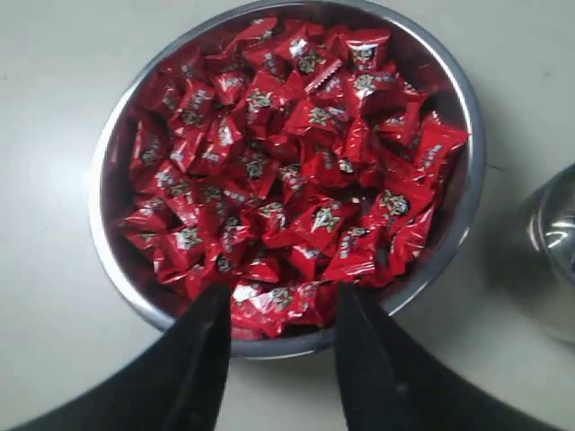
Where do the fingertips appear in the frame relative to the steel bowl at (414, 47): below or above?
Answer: below
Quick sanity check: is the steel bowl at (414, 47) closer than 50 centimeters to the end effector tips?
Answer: yes
